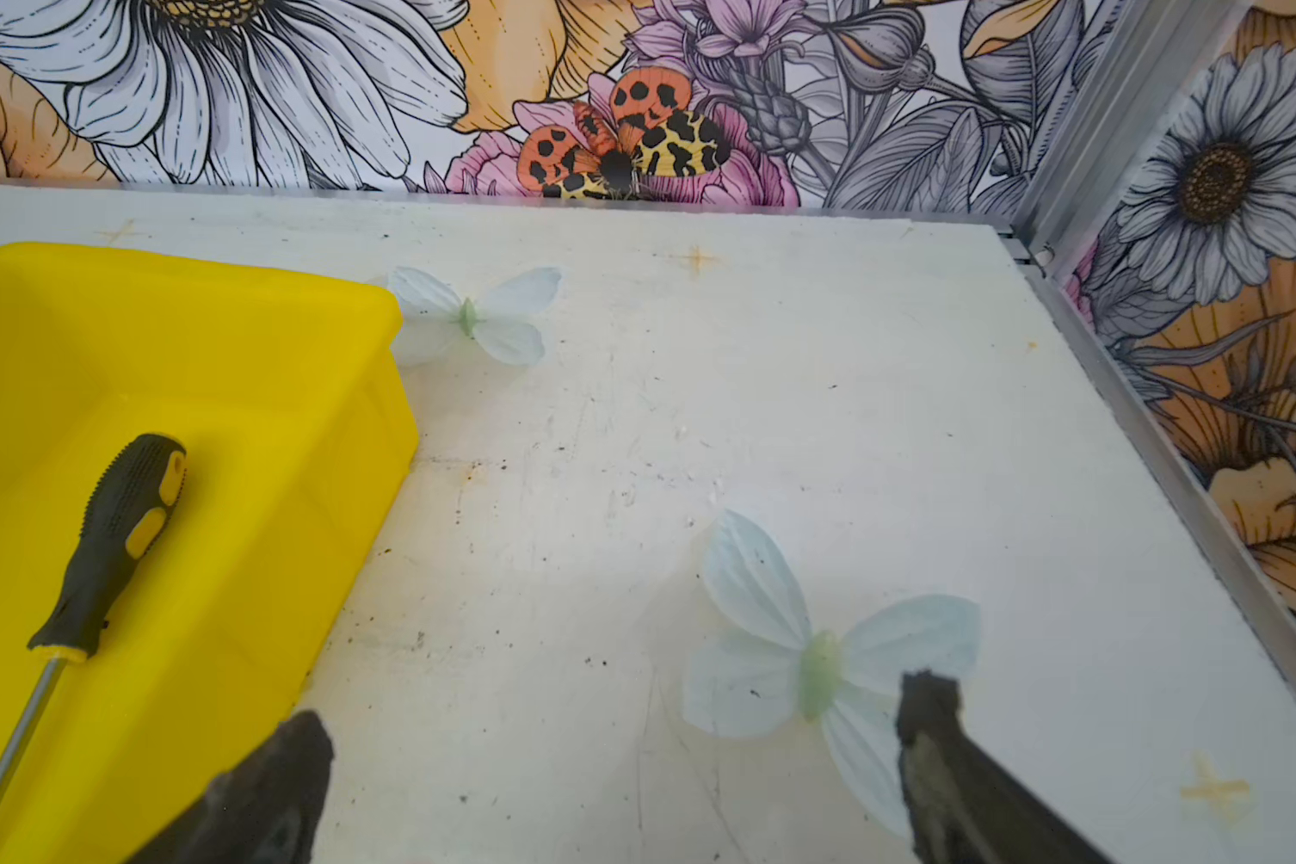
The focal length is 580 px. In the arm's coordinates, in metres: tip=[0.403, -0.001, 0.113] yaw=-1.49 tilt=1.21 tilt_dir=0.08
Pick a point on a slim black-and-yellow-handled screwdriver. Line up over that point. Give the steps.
Slim black-and-yellow-handled screwdriver: pixel (113, 547)
Where the gripper would land: (611, 846)
Error right in the picture ≈ -0.182 m
Error up in the picture ≈ 0.084 m
Picture right, in the arm's axes = (cos(yaw), sin(yaw)) = (cos(-1.49), sin(-1.49)) = (0.081, -0.997)
Picture up, in the arm's axes = (-sin(yaw), cos(yaw)) = (0.997, 0.081)
Move = error right * picture right + error up * picture up = -0.182 * (0.081, -0.997) + 0.084 * (0.997, 0.081) = (0.069, 0.188) m
New position = tip + move = (0.403, -0.001) + (0.069, 0.188) = (0.472, 0.187) m
Length of the move = sqrt(0.069^2 + 0.188^2) = 0.200 m
Lined up before moving (within 0.02 m)? 0.200 >= 0.02, so no
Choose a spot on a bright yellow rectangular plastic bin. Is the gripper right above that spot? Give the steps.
Bright yellow rectangular plastic bin: pixel (357, 441)
Where the gripper would land: (611, 846)
Error right in the picture ≈ -0.091 m
Error up in the picture ≈ 0.108 m
Picture right, in the arm's axes = (cos(yaw), sin(yaw)) = (cos(-1.49), sin(-1.49)) = (0.081, -0.997)
Picture up, in the arm's axes = (-sin(yaw), cos(yaw)) = (0.997, 0.081)
Move = error right * picture right + error up * picture up = -0.091 * (0.081, -0.997) + 0.108 * (0.997, 0.081) = (0.100, 0.099) m
New position = tip + move = (0.403, -0.001) + (0.100, 0.099) = (0.503, 0.098) m
Length of the move = sqrt(0.100^2 + 0.099^2) = 0.141 m
Lined up (within 0.02 m)? 0.141 >= 0.02, so no
